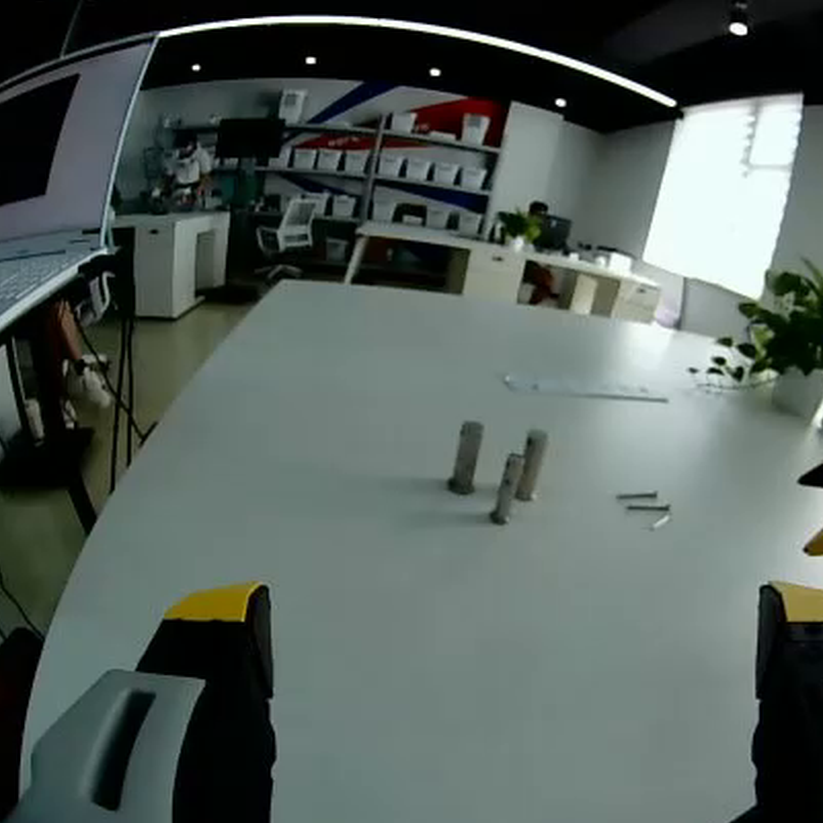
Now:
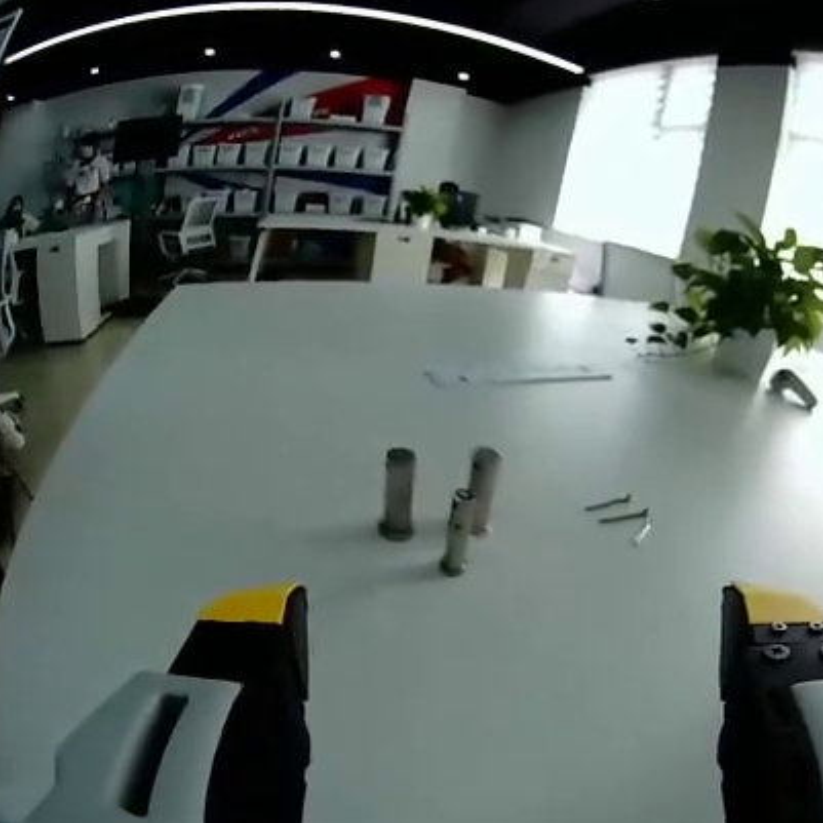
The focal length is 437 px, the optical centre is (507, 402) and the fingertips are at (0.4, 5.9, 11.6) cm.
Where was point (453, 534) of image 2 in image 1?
[503, 490]
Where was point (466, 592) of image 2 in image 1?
[510, 539]
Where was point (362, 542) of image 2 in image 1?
[430, 492]
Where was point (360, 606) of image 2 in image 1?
[419, 539]
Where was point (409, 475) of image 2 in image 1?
[477, 443]
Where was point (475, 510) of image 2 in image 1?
[522, 475]
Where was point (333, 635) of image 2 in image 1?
[391, 561]
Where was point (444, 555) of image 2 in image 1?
[494, 508]
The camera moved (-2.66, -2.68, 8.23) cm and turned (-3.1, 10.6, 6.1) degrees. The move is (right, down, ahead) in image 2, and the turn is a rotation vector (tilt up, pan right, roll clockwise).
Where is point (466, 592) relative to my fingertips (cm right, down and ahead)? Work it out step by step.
Same point in image 1: (510, 539)
Lens distortion: too large to triangulate
Estimated depth ≈ 25.8 cm
Right of the camera ≈ -2.6 cm
Down from the camera ≈ 12.1 cm
From the fingertips = (right, down, depth) - fingertips = (-2.6, 12.1, 25.8) - (0.4, 5.9, 11.6) = (-3.0, 6.2, 14.2) cm
Would the fingertips close on that exact spot? no
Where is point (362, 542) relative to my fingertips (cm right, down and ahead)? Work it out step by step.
Same point in image 1: (430, 492)
Lens distortion: too large to triangulate
Estimated depth ≈ 27.6 cm
Right of the camera ≈ -9.9 cm
Down from the camera ≈ 9.6 cm
From the fingertips = (right, down, depth) - fingertips = (-9.9, 9.6, 27.6) - (0.4, 5.9, 11.6) = (-10.3, 3.7, 16.0) cm
Would the fingertips close on that exact spot? no
